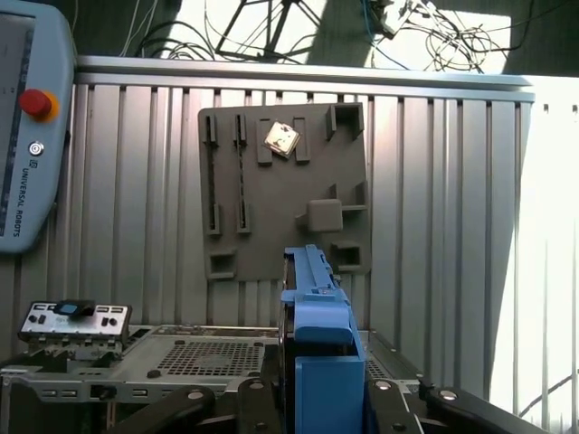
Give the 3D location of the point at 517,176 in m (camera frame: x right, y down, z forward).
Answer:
(0.303, -0.060, 0.470)

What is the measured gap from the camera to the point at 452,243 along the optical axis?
464 mm

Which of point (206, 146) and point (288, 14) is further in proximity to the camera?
point (288, 14)

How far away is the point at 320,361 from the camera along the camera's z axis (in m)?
0.108

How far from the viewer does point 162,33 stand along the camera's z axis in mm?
1290

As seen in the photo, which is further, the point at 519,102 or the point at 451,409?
the point at 519,102

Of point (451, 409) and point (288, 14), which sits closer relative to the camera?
point (451, 409)

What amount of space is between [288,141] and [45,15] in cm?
32.0

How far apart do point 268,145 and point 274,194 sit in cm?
6.1

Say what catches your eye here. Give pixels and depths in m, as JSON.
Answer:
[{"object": "grey holder plate", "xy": [272, 208], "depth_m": 0.445}]

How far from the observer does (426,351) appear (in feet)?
1.501

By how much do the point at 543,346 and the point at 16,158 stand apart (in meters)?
0.695

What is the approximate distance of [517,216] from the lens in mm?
469

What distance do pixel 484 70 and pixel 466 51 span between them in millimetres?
98

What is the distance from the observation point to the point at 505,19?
4.348ft

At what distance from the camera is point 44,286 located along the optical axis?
17.32 inches

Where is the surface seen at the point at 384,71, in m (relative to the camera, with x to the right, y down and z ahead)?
(0.125, -0.197, 0.467)

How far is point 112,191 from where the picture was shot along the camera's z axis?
447 millimetres
